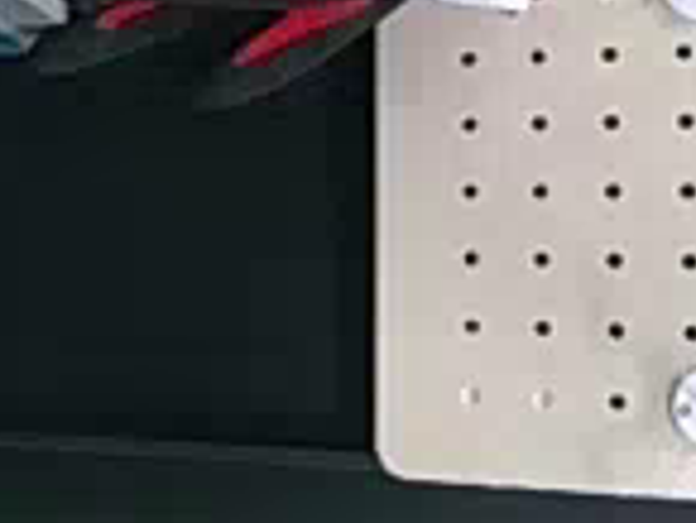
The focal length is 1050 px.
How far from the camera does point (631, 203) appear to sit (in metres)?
0.426

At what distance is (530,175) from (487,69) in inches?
1.81

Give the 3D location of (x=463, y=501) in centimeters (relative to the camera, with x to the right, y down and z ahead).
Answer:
(4.3, 9.5, 44.8)

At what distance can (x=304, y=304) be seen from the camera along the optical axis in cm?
45.7

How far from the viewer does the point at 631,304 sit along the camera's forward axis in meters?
0.427

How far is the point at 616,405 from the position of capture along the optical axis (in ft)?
1.411

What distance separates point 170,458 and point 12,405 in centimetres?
8.0

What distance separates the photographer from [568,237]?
429mm

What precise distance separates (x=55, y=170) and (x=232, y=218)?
3.48 inches

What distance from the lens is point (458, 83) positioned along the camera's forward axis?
1.424 feet

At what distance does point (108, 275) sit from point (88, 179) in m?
0.045

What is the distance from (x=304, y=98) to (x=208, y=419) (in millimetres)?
147

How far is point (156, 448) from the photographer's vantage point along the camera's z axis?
0.460 meters

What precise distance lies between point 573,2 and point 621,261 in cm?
10.4

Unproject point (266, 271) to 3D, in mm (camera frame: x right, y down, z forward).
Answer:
(-37, 4, 459)

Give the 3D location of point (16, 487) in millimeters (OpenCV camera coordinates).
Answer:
(-152, 103, 471)

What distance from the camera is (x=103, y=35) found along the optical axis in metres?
0.388

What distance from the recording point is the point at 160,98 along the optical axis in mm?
467
